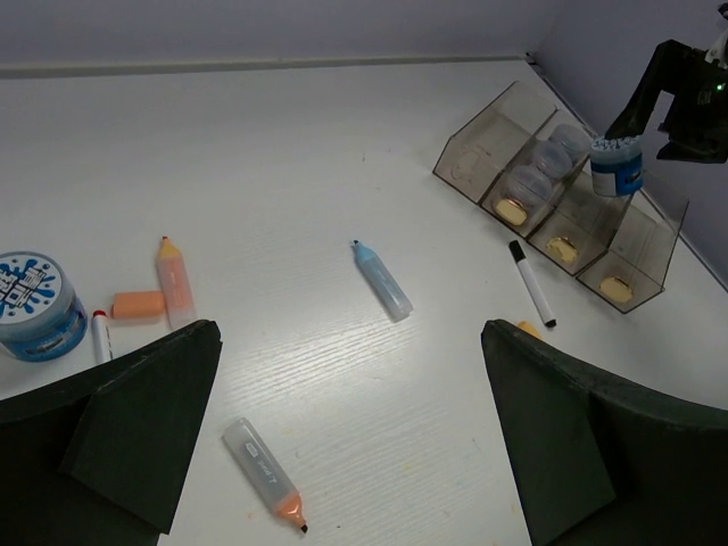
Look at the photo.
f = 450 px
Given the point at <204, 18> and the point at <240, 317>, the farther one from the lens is the point at <204, 18>.
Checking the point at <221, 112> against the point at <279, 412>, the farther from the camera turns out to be the point at <221, 112>.
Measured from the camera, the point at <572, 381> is 0.09 meters away.
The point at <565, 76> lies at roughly 0.86 meters from the camera.
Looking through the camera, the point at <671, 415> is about 0.07 meters away.
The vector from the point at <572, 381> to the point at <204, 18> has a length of 0.65 meters.
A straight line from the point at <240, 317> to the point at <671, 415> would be 0.40 meters long.
